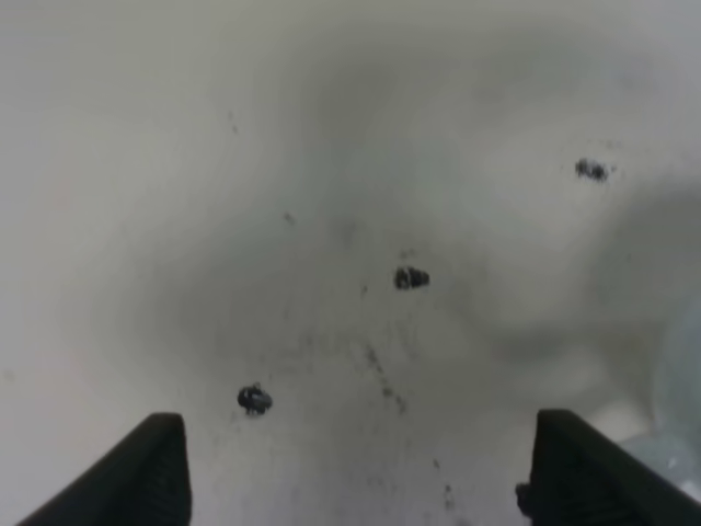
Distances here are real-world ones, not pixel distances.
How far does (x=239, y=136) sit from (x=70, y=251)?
0.246ft

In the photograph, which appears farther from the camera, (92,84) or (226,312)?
(92,84)

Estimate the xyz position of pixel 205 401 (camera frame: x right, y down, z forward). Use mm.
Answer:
(-48, 47, 224)

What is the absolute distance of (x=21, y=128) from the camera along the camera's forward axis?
0.265 metres

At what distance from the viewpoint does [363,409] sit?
0.214 m

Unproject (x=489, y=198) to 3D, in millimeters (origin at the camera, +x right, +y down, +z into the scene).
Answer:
(46, -21, 223)

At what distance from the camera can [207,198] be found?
0.794ft

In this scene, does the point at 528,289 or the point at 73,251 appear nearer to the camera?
the point at 528,289

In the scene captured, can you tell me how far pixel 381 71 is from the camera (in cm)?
24.2

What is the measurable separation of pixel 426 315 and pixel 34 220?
0.497 feet

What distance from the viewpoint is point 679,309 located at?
0.665 ft

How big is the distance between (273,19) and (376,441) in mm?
161

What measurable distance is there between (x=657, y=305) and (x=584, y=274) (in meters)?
0.023

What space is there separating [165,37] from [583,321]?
0.188 metres

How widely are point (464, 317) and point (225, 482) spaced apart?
0.094 metres

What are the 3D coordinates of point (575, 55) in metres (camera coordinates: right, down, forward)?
(0.077, -0.070, 0.229)

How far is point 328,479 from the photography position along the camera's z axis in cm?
21.1

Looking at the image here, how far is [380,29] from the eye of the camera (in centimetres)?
24.7

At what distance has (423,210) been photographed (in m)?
0.226

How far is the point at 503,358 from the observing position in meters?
0.210

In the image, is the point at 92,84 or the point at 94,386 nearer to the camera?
the point at 94,386
